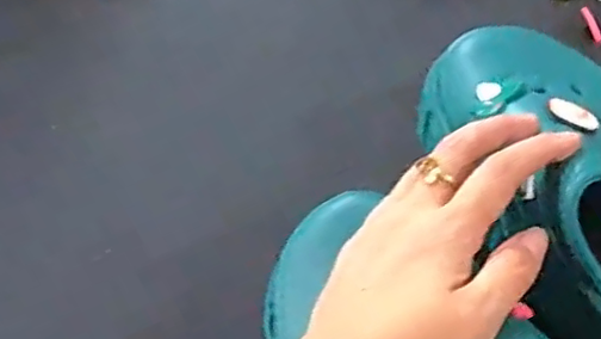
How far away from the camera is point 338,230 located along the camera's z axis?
1.102 ft

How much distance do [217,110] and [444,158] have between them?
0.345 m

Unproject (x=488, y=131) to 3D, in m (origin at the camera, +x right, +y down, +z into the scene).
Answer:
(0.080, -0.016, 0.293)

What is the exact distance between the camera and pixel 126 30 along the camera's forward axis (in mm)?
595

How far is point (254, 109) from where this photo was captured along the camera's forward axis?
609 mm

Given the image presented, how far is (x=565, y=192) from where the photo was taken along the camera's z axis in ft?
0.905

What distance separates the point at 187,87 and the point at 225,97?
0.098 feet

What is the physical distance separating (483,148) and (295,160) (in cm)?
32.6

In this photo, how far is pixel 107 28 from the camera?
59.0 cm

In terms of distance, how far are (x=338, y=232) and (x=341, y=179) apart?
0.861ft

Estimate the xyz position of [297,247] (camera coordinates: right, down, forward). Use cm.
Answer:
(-0.1, 3.7, 33.5)

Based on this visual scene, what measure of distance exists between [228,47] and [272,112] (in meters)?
0.062

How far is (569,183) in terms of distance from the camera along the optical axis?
0.907ft

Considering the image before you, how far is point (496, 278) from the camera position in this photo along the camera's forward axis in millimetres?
249

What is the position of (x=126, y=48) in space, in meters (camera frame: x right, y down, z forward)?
(-0.129, -0.092, 0.591)

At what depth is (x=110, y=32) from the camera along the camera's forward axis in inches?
23.23

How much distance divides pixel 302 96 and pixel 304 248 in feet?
0.964

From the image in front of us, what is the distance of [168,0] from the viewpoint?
1.982 feet
